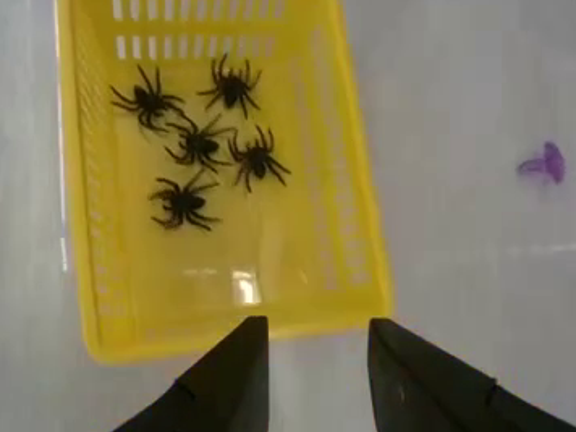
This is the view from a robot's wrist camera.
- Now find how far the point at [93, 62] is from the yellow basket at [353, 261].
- 13.8 cm
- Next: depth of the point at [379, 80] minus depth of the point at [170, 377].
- 6.4 cm
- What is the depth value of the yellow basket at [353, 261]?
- 22.0 cm
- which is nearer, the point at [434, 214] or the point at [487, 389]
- the point at [487, 389]
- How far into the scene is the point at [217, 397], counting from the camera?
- 6.9 cm
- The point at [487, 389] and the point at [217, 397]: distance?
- 3.8 cm
